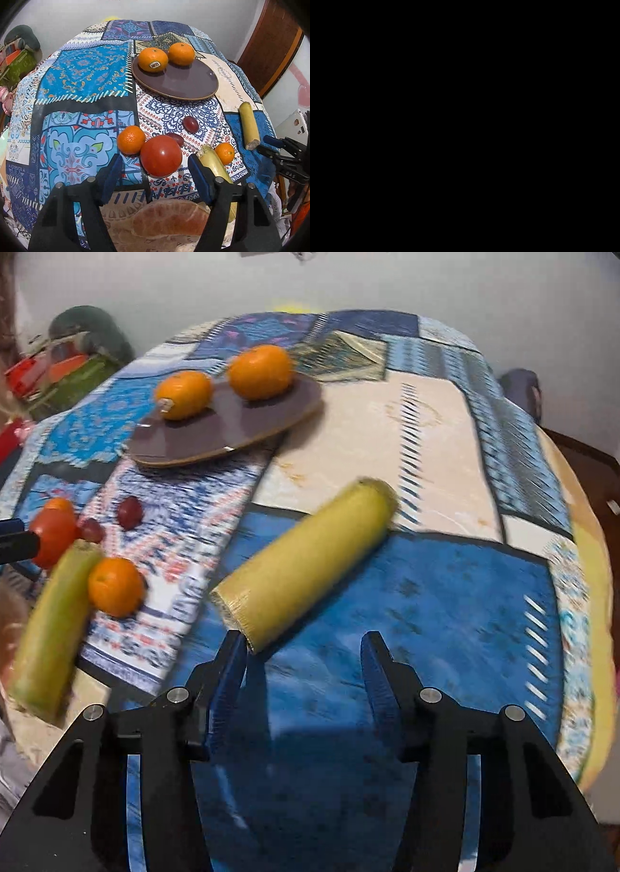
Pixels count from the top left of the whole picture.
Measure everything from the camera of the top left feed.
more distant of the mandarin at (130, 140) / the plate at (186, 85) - the plate
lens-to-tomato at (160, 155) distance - 116 millimeters
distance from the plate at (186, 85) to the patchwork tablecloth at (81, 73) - 228 millimeters
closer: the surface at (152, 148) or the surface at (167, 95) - the surface at (152, 148)
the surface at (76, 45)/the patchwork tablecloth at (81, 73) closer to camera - the patchwork tablecloth at (81, 73)
